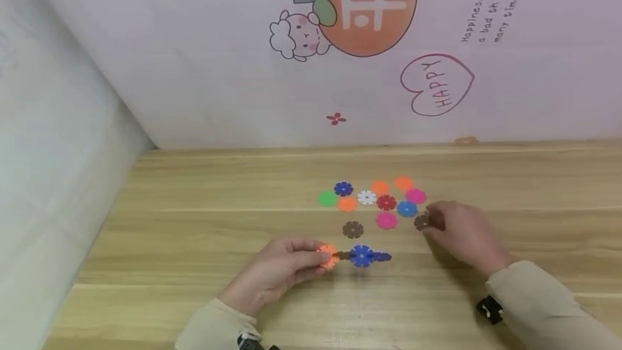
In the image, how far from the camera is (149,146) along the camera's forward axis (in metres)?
0.734

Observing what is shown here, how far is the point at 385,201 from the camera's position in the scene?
1.934 feet

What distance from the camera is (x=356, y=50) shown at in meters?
0.488

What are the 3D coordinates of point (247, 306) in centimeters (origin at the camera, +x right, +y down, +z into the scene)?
(-7.3, 17.0, 41.0)

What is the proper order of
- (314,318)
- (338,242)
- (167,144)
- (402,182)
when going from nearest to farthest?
(314,318) → (338,242) → (402,182) → (167,144)

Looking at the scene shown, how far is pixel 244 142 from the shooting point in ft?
2.281

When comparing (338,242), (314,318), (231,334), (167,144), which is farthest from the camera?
(167,144)

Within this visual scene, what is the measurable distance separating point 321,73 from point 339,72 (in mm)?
28

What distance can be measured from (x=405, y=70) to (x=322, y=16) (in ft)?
0.520

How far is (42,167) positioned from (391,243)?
50.8 cm

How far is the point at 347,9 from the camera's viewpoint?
1.432 ft

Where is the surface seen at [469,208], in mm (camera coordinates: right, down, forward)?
(211, 49, 463)

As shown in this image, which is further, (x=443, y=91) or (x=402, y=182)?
(x=402, y=182)

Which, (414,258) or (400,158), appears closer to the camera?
(414,258)

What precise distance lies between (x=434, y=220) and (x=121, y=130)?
22.70 inches

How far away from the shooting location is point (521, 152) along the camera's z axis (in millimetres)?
640

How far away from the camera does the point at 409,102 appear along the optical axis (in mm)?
573

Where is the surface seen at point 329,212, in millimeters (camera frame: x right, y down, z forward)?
(30, 70, 583)

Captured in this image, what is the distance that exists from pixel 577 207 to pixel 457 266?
0.258 m

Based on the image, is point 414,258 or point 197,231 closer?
point 414,258

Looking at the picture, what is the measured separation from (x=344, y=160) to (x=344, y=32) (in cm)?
26.6

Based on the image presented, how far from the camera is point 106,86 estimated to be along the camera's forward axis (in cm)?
57.4

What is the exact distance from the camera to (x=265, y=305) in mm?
422
